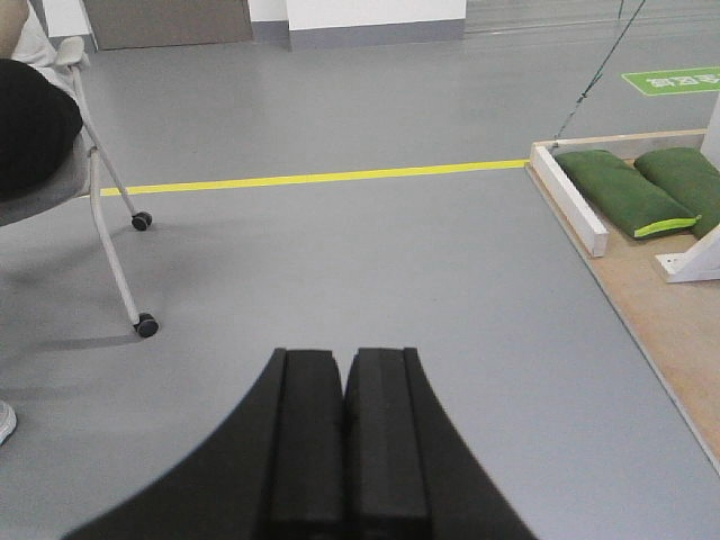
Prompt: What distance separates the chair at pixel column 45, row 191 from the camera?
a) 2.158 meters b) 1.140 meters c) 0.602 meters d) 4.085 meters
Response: b

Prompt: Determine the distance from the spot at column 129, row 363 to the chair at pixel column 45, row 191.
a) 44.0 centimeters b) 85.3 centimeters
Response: a

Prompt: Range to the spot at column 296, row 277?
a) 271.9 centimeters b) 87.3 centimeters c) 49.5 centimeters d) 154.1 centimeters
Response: d

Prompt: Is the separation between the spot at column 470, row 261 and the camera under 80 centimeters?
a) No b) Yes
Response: a

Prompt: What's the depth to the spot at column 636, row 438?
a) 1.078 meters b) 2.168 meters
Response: a

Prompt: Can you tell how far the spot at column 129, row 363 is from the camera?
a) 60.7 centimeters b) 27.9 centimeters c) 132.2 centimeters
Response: c

